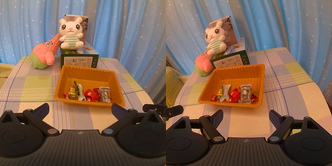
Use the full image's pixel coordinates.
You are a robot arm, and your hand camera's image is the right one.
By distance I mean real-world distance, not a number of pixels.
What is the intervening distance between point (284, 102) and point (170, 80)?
1352 mm

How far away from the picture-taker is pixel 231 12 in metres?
0.59

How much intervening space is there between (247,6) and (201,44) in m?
0.58

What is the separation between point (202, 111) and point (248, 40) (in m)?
0.57

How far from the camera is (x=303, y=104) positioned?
0.31 metres

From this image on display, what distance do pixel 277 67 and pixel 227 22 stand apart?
38.7 cm

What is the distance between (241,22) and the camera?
56.7 cm

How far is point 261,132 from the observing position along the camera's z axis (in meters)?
0.28

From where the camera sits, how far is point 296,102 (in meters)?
0.33

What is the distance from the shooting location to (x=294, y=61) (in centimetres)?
50.2

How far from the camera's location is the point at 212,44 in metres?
0.46

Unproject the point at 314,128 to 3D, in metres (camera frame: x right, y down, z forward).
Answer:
(0.060, 0.040, 0.065)

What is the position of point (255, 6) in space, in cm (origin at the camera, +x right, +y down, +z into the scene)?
(5.1, -56.8, 54.5)

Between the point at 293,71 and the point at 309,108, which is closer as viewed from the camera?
the point at 309,108

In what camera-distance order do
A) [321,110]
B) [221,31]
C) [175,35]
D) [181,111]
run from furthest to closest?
[175,35] > [221,31] > [321,110] > [181,111]

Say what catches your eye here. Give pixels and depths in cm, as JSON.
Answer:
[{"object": "silver packet", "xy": [245, 95], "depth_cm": 35.9}, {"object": "white bunny plush", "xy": [215, 39], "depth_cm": 44.9}, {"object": "green-white wrapper", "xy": [225, 94], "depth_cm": 41.3}, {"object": "checked tablecloth", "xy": [291, 89], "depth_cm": 37.6}, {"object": "pink plush", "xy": [203, 62], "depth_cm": 55.6}, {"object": "orange plastic tray", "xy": [239, 69], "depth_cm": 45.8}]

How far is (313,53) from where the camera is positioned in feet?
2.04

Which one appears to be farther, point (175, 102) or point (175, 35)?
point (175, 35)
